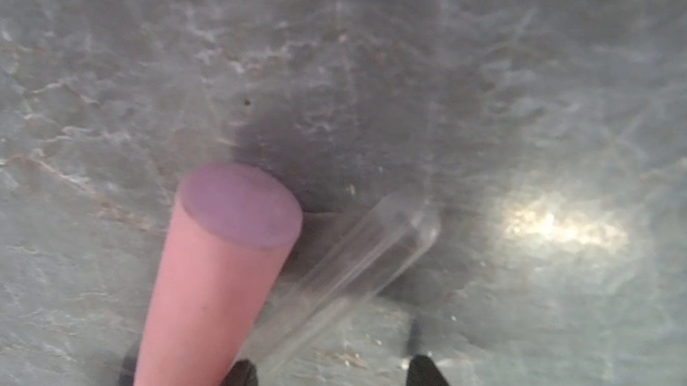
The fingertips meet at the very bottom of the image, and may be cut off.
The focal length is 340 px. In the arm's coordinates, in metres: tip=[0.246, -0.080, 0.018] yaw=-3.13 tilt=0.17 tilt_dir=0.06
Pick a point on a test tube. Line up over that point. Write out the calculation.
Test tube: at (394, 235)
Spot straight below the gripper: (331, 346)
Error right in the image ≈ 0.015 m
Error up in the image ≈ 0.042 m
Image right, in the arm's axes = (cos(yaw), sin(yaw)) = (cos(-3.13), sin(-3.13)) = (-1.000, -0.012)
Image up, in the arm's axes = (-sin(yaw), cos(yaw)) = (0.012, -1.000)
Move = error right × image right + error up × image up = 0.015 × (-1.000, -0.012) + 0.042 × (0.012, -1.000) = (-0.014, -0.042) m
Target = tip + move = (0.246, -0.080) + (-0.014, -0.042) = (0.232, -0.122) m
Length of the move = √((-0.014)² + (-0.042)²) = 0.044 m
Lined up before moving (within 0.02 m)? 0.044 ≥ 0.02, so no
